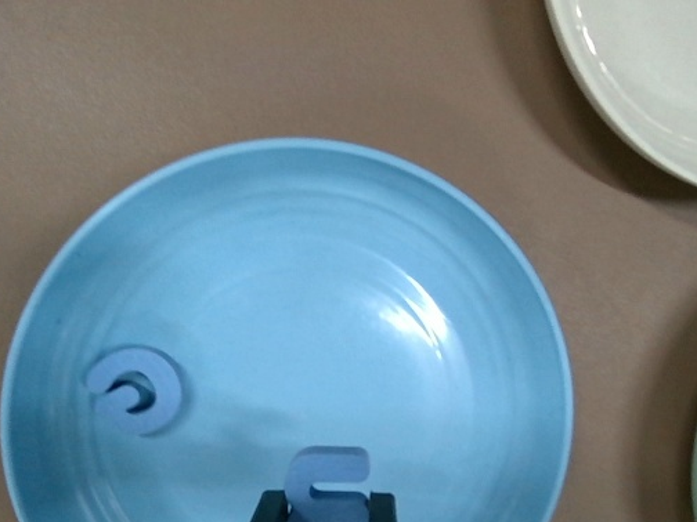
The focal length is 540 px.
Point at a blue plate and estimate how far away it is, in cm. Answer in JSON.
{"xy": [327, 296], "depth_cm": 20.3}
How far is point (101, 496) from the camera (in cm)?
19.5
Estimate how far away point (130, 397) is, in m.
0.189
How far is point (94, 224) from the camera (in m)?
0.168
